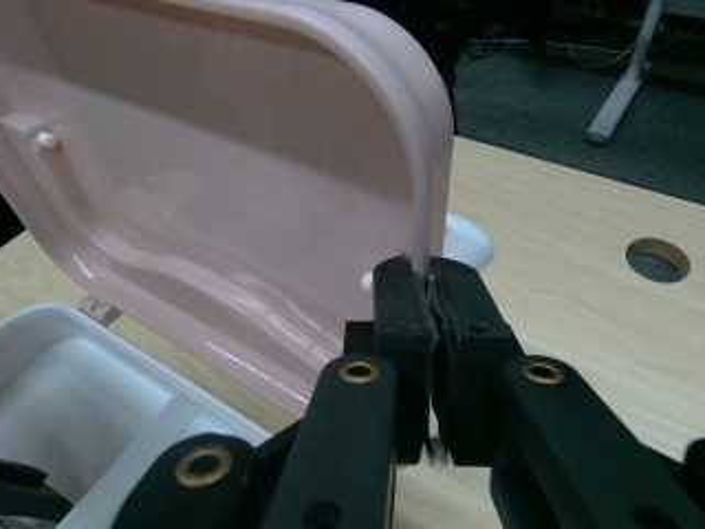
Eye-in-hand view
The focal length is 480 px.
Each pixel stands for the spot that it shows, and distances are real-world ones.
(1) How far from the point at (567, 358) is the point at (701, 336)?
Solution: 10.2 centimetres
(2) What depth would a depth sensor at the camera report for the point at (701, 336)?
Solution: 33.5 centimetres
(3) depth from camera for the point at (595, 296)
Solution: 36.8 centimetres
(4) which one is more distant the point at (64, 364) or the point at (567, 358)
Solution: the point at (567, 358)
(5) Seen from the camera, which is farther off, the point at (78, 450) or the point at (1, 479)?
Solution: the point at (78, 450)
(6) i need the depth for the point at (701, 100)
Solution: 152.2 centimetres
